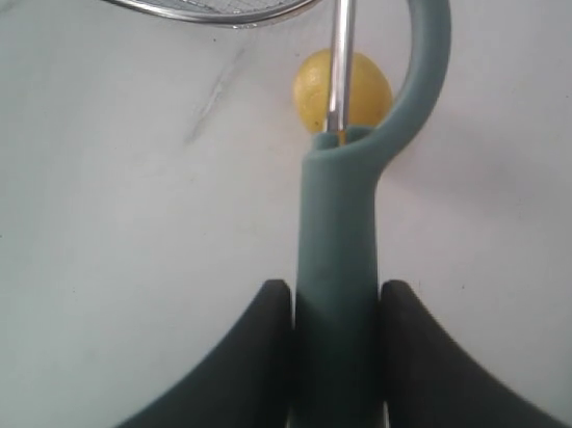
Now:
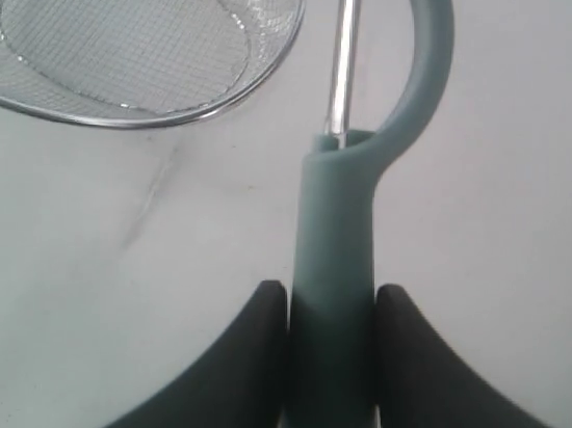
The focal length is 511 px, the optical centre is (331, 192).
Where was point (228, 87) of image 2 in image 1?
out of view
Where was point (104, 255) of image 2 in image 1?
[166, 148]
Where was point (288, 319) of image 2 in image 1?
on the gripper
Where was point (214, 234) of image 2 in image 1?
[273, 139]
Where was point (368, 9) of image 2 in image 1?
out of view
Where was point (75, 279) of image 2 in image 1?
[138, 169]
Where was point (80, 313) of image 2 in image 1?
[142, 200]
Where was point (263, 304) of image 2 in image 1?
on the gripper
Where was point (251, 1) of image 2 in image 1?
out of view
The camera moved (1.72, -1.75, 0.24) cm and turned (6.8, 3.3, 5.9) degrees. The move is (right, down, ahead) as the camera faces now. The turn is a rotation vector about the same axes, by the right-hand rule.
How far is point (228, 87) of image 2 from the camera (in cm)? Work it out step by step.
In image 1: out of view, so can't triangulate
Estimated depth ≈ 37.4 cm
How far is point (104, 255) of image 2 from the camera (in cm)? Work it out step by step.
In image 1: (166, 148)
Lens distortion: small
Without the rotation = (166, 148) rotated by (-6.8, -3.3, -5.9) degrees = (132, 227)
Parallax in x = 132 − 104 = 28 px
Pixels from centre = 132 − 331 = -199 px
Depth = (focal length × move right − pixels from centre × move ahead) ÷ parallax = (511 × 1.72 − (-199) × 0.24) ÷ 28 = (878.92 − (-47.76)) ÷ 28 = 926.68 ÷ 28 = 33.1 cm
